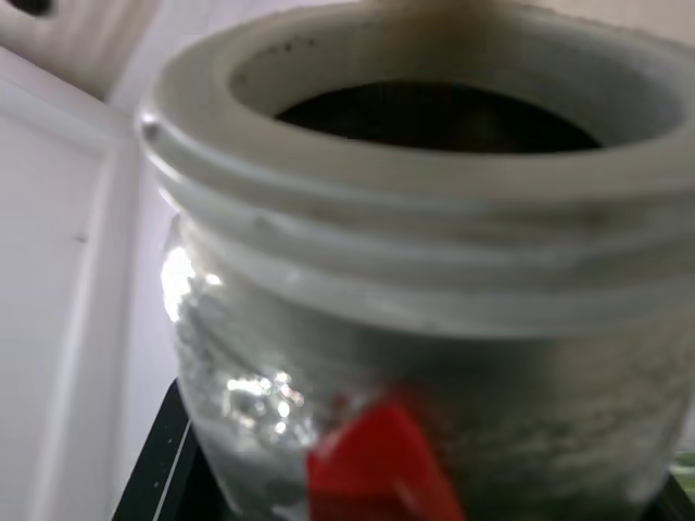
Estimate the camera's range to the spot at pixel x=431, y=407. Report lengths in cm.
Estimated at 7.4cm.

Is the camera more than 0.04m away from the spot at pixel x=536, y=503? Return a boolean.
true

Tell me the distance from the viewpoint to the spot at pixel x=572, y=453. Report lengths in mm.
71mm.

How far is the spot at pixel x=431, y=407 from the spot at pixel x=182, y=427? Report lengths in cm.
About 4.1cm, straight-line.

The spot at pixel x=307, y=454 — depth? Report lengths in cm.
Roughly 6.2cm.

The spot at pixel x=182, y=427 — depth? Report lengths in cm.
That's 6.7cm.

